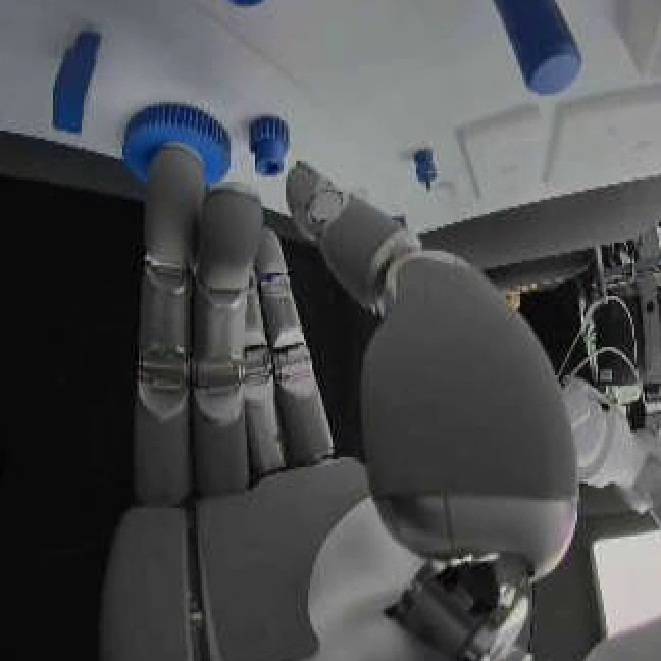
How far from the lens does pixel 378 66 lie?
0.094 metres

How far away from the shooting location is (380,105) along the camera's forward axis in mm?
119

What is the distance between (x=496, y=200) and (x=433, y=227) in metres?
0.087

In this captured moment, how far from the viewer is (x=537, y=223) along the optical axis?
311 mm

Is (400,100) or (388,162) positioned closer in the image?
(400,100)

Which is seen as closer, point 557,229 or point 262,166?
point 262,166

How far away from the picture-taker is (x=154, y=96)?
9.2cm

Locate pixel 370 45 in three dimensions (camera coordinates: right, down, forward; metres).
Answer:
(0.016, -0.090, 0.084)

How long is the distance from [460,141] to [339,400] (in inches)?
36.96

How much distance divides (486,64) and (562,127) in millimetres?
85

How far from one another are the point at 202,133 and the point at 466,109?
0.457 ft

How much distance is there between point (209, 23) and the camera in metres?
0.068

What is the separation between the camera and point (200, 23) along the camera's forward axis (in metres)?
0.067

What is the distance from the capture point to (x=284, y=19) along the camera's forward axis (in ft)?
0.233

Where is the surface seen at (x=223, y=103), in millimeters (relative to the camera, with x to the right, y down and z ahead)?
(-52, -86, 107)

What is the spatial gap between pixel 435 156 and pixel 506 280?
4.429ft

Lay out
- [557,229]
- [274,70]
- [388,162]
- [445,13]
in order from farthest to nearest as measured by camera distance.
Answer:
[557,229]
[388,162]
[274,70]
[445,13]

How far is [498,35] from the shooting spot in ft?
0.234

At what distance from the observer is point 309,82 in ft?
0.338

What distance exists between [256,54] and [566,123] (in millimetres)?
182

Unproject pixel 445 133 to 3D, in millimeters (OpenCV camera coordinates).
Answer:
(71, -96, 141)

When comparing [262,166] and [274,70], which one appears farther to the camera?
[262,166]

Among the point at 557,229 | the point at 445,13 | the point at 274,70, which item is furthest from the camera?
the point at 557,229
